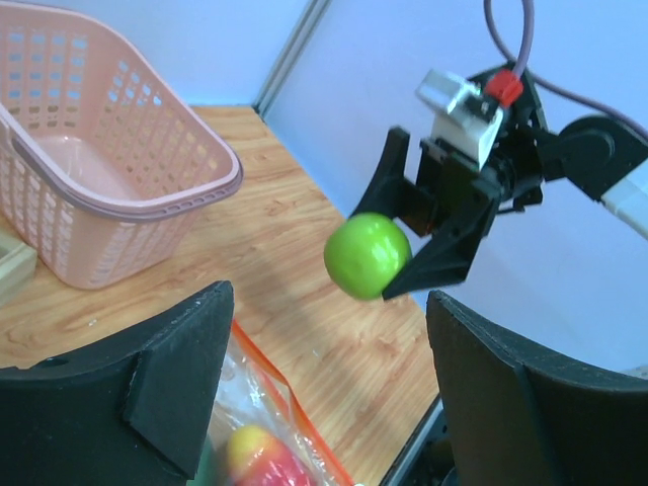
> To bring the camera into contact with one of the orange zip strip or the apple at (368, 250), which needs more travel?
the orange zip strip
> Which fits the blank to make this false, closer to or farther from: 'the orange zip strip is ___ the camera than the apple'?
closer to
